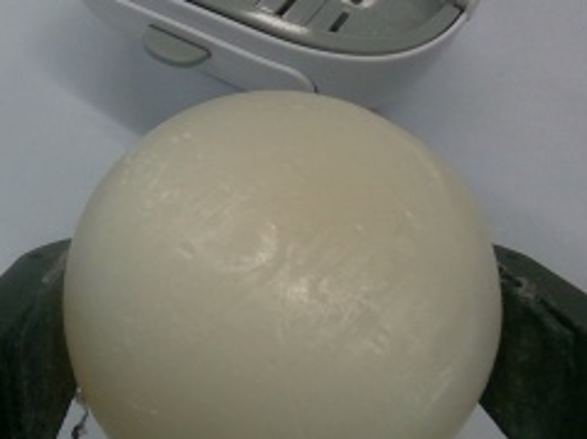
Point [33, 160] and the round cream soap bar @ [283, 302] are 154 millimetres apart.
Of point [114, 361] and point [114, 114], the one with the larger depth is point [114, 114].
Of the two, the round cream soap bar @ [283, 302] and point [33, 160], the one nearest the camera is the round cream soap bar @ [283, 302].
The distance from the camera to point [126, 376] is 58 millimetres.
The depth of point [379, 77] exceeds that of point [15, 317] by 87 millimetres.
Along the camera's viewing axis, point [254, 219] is 61 millimetres out.
